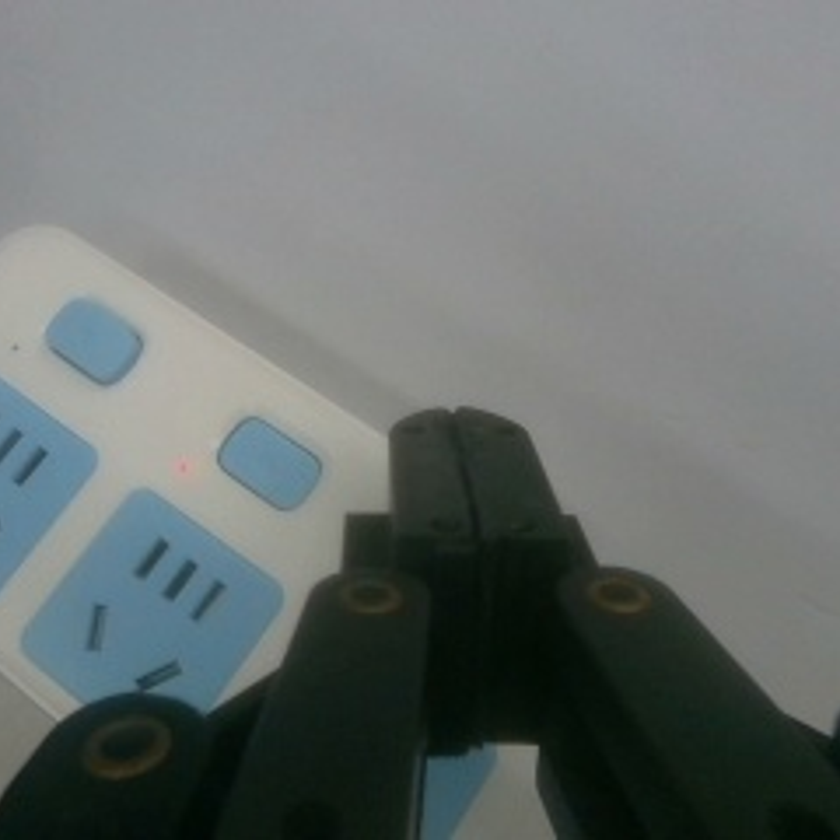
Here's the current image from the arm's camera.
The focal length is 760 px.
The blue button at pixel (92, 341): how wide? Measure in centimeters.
1.2 cm
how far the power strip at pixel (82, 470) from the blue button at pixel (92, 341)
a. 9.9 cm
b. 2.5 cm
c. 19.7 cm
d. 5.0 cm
b. 2.5 cm
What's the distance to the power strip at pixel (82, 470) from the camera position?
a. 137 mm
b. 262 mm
a. 137 mm
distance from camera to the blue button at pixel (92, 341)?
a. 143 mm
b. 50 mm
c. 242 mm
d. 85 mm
a. 143 mm
